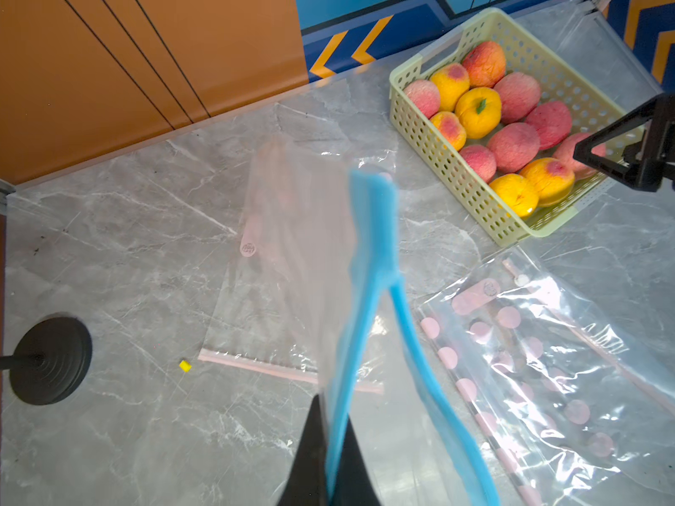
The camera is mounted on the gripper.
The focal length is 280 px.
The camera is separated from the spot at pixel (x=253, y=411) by 39 cm.
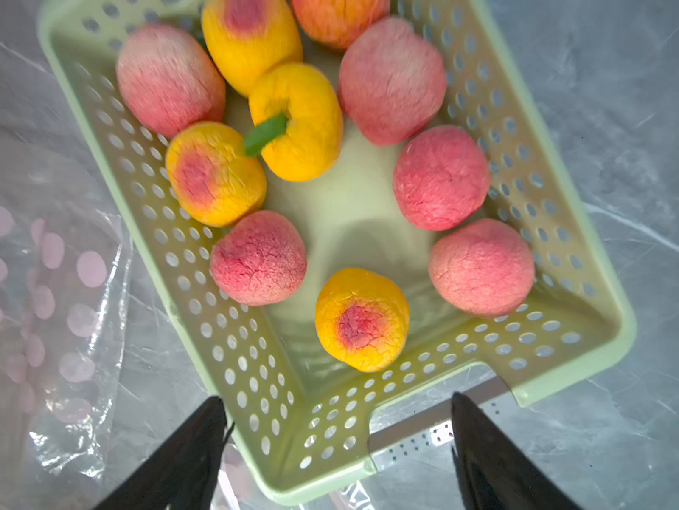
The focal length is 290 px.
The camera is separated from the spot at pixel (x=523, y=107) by 14 cm.
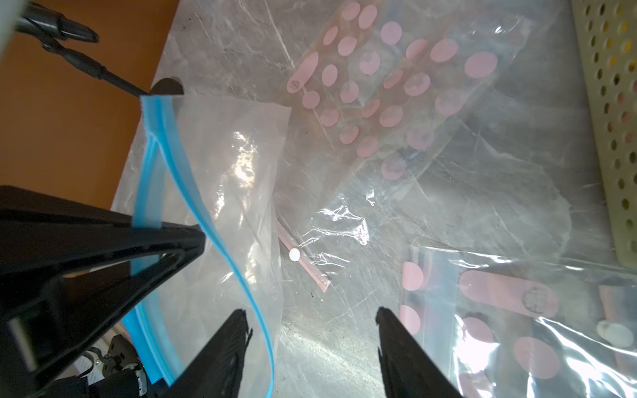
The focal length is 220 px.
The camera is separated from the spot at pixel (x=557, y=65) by 22 cm.
